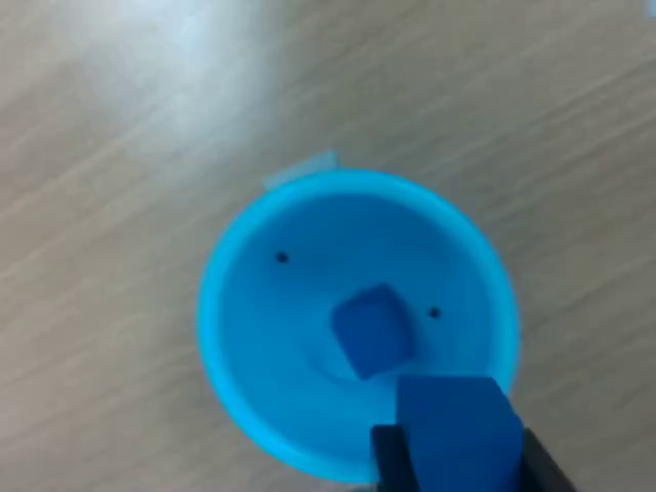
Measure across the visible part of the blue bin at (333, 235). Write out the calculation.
True size ~ 9.9 cm
Opposite edges: (223, 402), (478, 232)
Size in the image = sqrt((478 - 223)**2 + (402 - 232)**2) = 306 px
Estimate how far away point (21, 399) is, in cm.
28.9
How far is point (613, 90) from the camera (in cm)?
24.8
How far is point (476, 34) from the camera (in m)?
0.25
